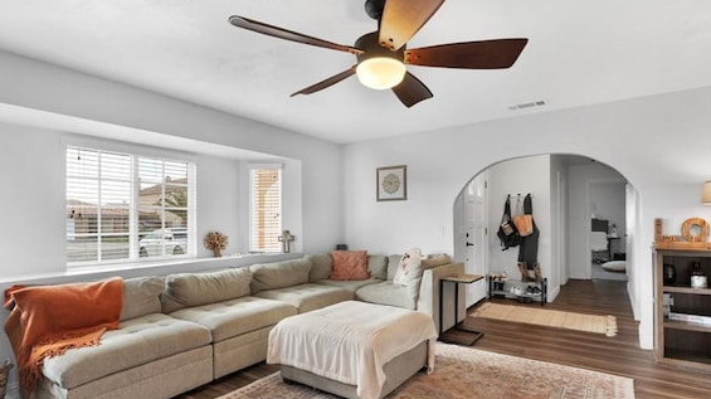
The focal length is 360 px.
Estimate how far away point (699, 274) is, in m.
3.373
